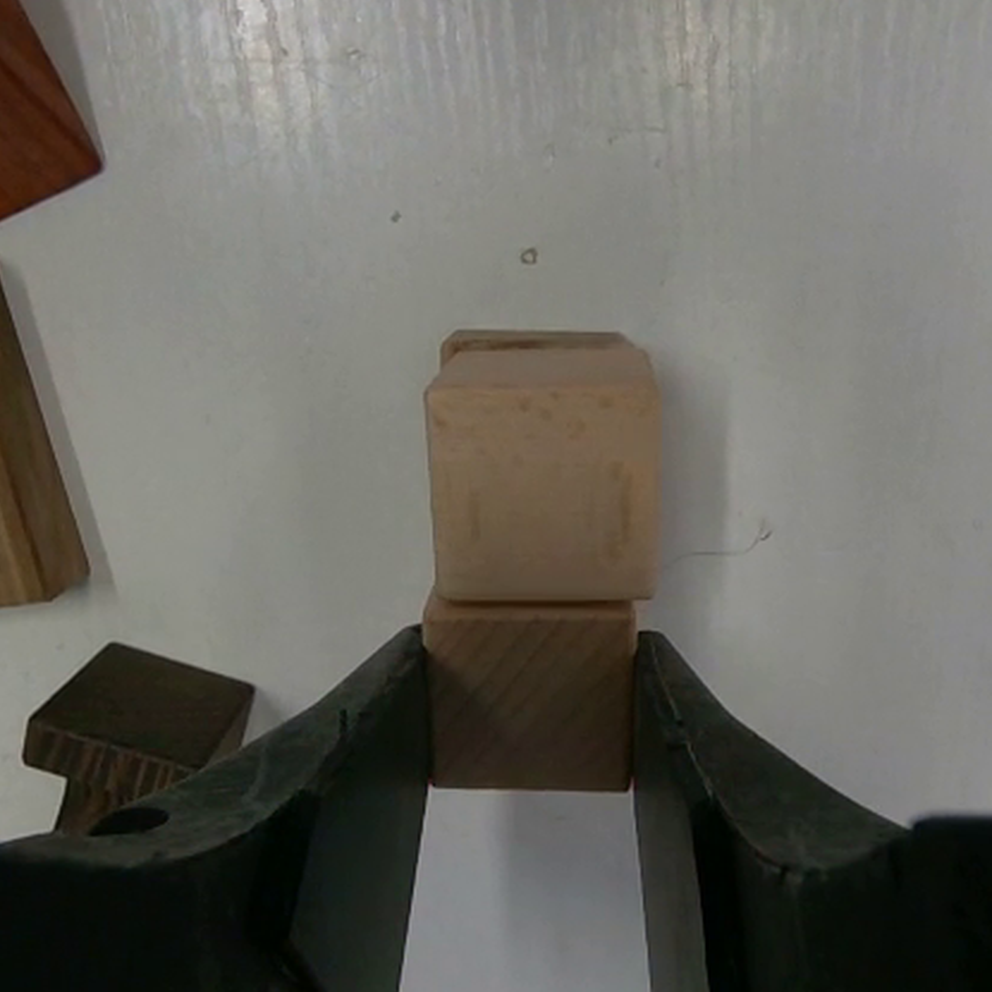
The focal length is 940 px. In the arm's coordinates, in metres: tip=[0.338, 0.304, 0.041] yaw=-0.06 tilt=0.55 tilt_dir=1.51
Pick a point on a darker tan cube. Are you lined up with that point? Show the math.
Darker tan cube: at (531, 694)
Spot straight below the gripper: (533, 649)
Gap right in the image ≈ 0.000 m
Gap up in the image ≈ 0.001 m
Image right, in the arm's axes = (cos(yaw), sin(yaw)) = (cos(-0.06), sin(-0.06)) = (0.998, -0.060)
Image up, in the arm's axes = (-sin(yaw), cos(yaw)) = (0.060, 0.998)
Move = gap right × image right + gap up × image up = 0.000 × (0.998, -0.060) + 0.001 × (0.060, 0.998) = (0.000, 0.001) m
Goal = tip + move = (0.338, 0.304) + (0.000, 0.001) = (0.338, 0.305) m
Length of the move = √(0.000² + 0.001²) = 0.001 m
Lined up (within 0.02 m)? 0.001 < 0.02, so yes
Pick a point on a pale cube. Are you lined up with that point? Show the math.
Pale cube: at (539, 472)
Spot straight below the gripper: (533, 649)
Gap right in the image ≈ 0.002 m
Gap up in the image ≈ 0.034 m
Image right, in the arm's axes = (cos(yaw), sin(yaw)) = (cos(-0.06), sin(-0.06)) = (0.998, -0.060)
Image up, in the arm's axes = (-sin(yaw), cos(yaw)) = (0.060, 0.998)
Move = gap right × image right + gap up × image up = 0.002 × (0.998, -0.060) + 0.034 × (0.060, 0.998) = (0.004, 0.034) m
Goal = tip + move = (0.338, 0.304) + (0.004, 0.034) = (0.342, 0.338) m
Length of the move = √(0.004² + 0.034²) = 0.034 m
Lined up (within 0.02 m)? 0.034 ≥ 0.02, so no
